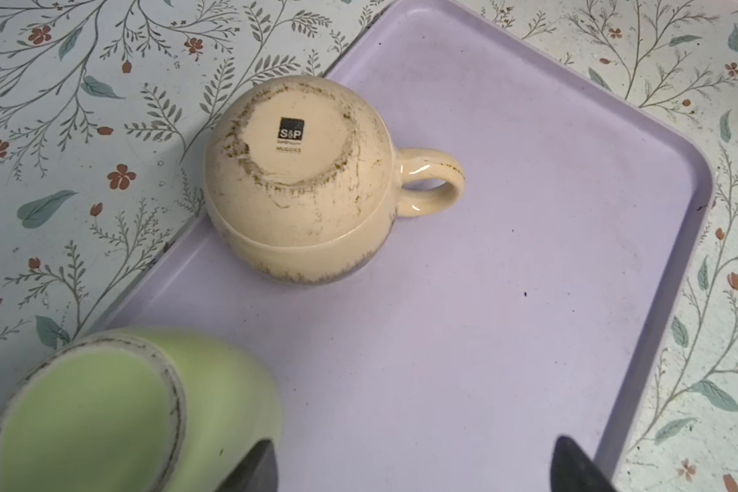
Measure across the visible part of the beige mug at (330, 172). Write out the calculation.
True span ≈ 9.1 cm
Endpoints: (265, 272), (373, 108)
Span in the image = √((373 − 265)² + (272 − 108)²) = 196 px
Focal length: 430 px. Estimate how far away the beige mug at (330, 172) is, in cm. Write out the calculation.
Depth = focal length × true span ÷ span in the image = 430 × 9.1 ÷ 196 = 20.0 cm
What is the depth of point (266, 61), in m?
0.319
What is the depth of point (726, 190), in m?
0.316
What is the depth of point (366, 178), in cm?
19.8
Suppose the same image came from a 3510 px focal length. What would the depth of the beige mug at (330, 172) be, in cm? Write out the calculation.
Depth = focal length × true span ÷ span in the image = 3510 × 9.1 ÷ 196 = 163.0 cm
